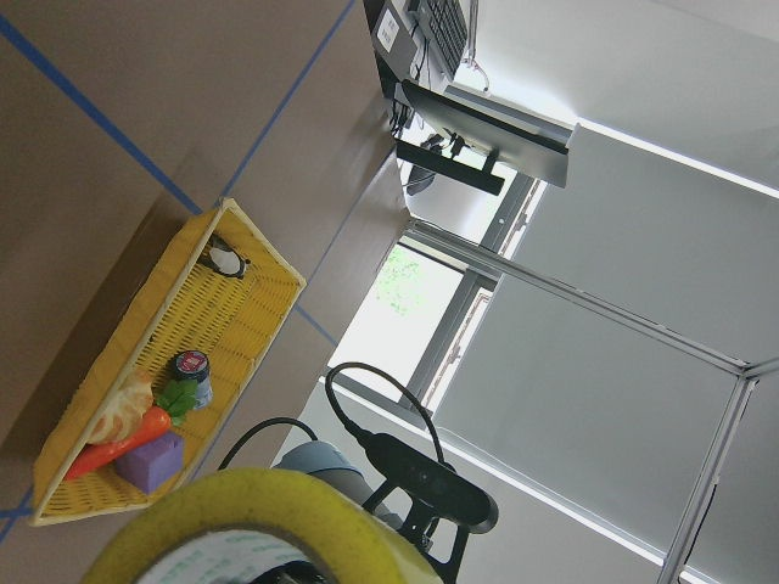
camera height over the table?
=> The camera is at 41.4cm.
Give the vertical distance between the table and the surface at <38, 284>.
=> Its height is 0.0cm.
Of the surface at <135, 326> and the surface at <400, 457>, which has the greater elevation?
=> It's the surface at <400, 457>.
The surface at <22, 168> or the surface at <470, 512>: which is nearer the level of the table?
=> It's the surface at <22, 168>.
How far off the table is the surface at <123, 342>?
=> Its height is 3.3cm.
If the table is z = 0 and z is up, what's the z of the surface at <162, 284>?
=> Its height is 4.2cm.
